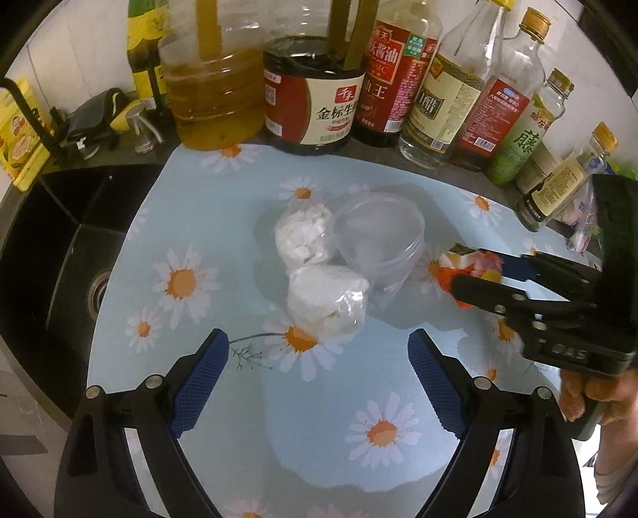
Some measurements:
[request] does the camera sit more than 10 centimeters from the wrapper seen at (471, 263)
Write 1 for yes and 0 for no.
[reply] 1
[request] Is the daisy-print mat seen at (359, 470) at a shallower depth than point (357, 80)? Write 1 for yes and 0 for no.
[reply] 1
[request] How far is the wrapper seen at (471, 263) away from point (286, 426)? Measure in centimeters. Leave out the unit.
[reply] 17.1
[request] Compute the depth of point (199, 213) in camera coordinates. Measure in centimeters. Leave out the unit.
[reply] 20.4
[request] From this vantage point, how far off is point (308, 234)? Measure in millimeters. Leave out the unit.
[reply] 154
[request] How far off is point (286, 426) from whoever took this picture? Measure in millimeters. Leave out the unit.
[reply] 146
